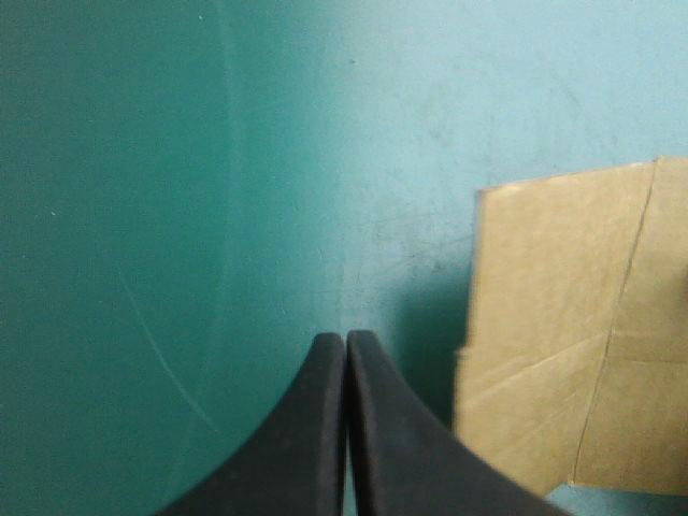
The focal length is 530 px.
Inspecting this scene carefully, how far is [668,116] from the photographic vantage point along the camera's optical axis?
1.084 feet

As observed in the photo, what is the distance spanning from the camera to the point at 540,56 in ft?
1.11

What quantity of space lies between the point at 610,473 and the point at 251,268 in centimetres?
21.7

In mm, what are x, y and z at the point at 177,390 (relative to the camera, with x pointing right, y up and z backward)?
(-87, -85, -286)

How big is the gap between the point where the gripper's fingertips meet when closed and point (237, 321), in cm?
18.6

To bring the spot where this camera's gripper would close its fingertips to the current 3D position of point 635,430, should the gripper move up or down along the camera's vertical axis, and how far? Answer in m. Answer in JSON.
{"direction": "down", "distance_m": 0.068}

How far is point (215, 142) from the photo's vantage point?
0.32 meters

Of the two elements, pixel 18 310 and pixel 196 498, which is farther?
pixel 18 310

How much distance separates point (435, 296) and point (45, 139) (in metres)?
0.25

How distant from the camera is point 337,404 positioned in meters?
0.09

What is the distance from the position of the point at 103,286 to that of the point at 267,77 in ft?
0.51

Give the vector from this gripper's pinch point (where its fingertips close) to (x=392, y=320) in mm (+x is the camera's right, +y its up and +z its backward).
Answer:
(28, -19, -177)

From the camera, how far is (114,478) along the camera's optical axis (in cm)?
27.6

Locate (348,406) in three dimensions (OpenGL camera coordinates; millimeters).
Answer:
(2, -34, -103)

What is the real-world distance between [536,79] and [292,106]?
15.3 cm

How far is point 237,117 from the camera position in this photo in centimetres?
32.4

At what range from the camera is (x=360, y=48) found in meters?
0.34

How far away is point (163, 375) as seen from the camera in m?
0.29

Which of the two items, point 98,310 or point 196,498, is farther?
point 98,310

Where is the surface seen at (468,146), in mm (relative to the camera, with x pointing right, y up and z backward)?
(78, 51, -323)

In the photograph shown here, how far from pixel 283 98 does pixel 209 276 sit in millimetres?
118

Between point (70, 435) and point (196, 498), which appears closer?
point (196, 498)

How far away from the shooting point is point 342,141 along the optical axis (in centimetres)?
32.1

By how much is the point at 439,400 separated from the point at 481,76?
7.76 inches

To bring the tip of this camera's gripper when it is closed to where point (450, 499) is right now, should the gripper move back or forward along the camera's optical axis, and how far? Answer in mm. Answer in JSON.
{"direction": "back", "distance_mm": 60}
